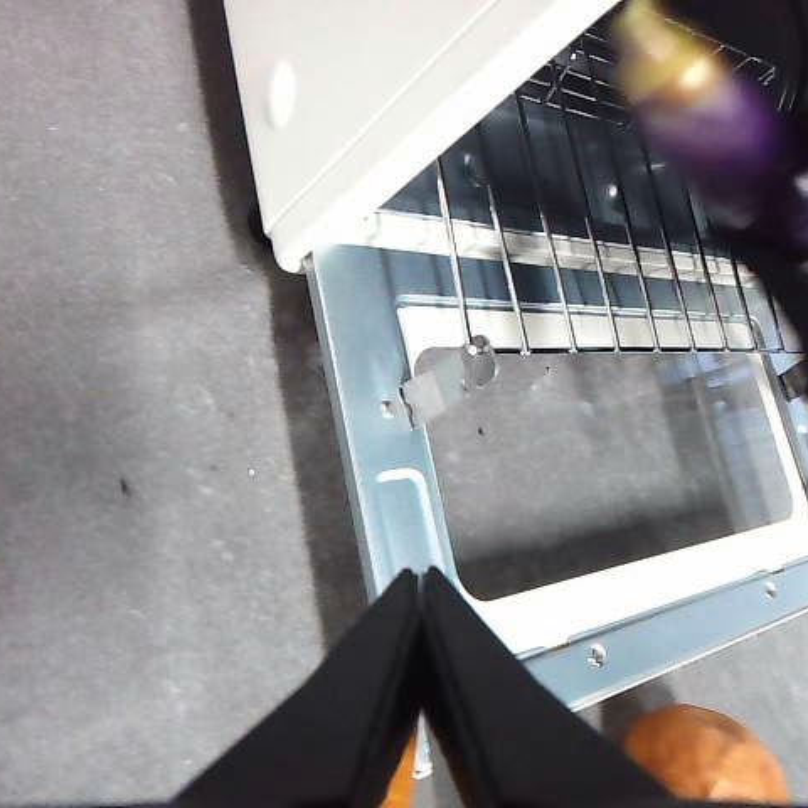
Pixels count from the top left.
[request] Along the approach direction, how far must the gripper still advance to reach the eggplant at [746, 142]? Use a full sentence.
[reply] Moving straight along its axis, the tool tip reaches the level of the eggplant at [746, 142] after 17.0 centimetres.
[request] From the hand camera, give the eggplant at [746, 142]'s vertical offset from the gripper centerline. Use a full sentence.
[reply] In gripper coordinates, the vertical delta from the gripper's pointing axis to the eggplant at [746, 142] is 6.3 centimetres up.
[request] The eggplant at [746, 142]: left or right of the hand? Tell me briefly.
[reply] Measured against the claw, the eggplant at [746, 142] lies right.
